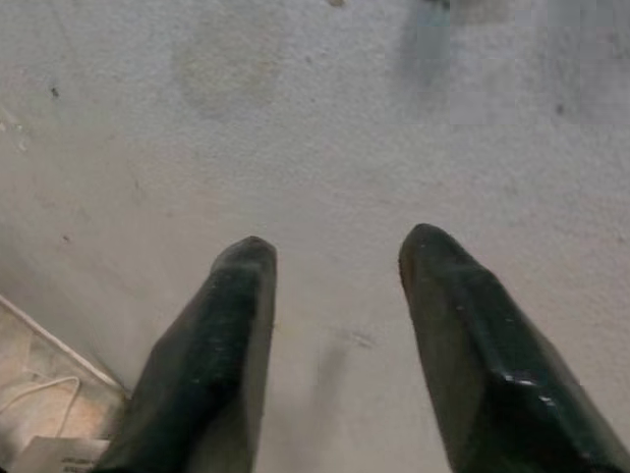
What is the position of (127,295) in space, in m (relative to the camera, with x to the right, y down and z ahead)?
(-0.223, 0.070, 0.490)

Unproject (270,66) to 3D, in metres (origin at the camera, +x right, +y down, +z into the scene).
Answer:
(-0.019, -0.071, 0.172)

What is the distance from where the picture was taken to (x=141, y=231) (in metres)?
0.35

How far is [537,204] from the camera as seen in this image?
14.1cm

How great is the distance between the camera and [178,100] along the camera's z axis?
0.22 metres

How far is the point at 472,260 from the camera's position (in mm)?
81

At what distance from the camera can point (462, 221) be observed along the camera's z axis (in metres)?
0.16

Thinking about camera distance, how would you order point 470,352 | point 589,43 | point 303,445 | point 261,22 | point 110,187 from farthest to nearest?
1. point 303,445
2. point 110,187
3. point 261,22
4. point 589,43
5. point 470,352

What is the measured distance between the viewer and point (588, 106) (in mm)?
116

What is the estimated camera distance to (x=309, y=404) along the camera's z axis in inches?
13.82

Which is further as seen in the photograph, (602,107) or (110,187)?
(110,187)

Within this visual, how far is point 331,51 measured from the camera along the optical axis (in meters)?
0.15

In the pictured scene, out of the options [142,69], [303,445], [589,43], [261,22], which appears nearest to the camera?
[589,43]

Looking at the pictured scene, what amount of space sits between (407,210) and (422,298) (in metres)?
0.10

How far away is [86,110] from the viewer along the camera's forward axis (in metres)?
0.28

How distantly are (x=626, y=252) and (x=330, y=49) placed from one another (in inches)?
4.87

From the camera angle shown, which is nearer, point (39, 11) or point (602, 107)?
point (602, 107)

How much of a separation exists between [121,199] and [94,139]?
0.05 meters

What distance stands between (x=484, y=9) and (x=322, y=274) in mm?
154

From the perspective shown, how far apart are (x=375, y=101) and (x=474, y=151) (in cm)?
4.1

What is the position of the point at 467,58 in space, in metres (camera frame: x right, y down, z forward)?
(0.048, -0.056, 0.127)

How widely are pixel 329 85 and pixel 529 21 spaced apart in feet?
0.24

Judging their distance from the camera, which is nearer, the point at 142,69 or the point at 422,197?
the point at 422,197
